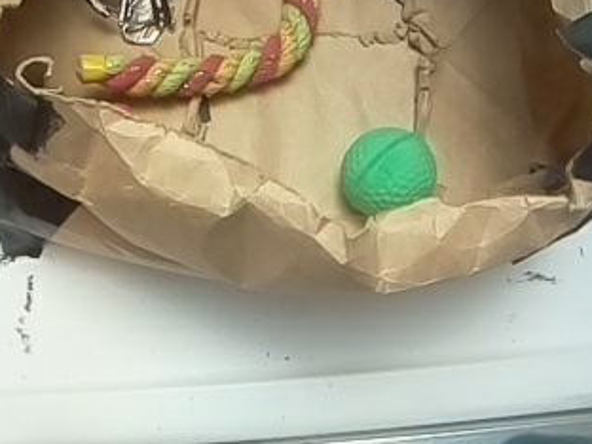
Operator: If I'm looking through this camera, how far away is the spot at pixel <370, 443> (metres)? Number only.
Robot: 0.306
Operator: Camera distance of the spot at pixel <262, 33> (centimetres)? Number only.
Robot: 31.2
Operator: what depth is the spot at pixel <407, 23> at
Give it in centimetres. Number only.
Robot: 32.2
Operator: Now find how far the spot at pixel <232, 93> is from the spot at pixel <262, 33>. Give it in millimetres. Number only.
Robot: 34
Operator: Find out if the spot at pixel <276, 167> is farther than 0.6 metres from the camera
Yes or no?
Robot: No
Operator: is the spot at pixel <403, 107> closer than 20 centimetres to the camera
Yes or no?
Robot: No
